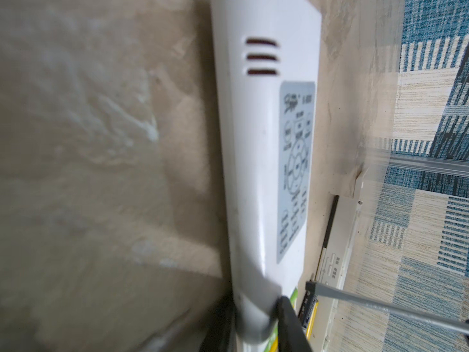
Which way and how far, on each of its three axes, should the hand travel to reach the remote control @ column 259, row 167? Report lengths in m. Number only. Use signs: + is left and down and forward.
(-0.002, -0.065, -0.004)
left or right for the white cover @ column 338, row 239
right
Along the line the hand is pointing, how far ahead of the fingertips does the white cover @ column 338, row 239 lie? Report lengths in m. Number only.
0.102
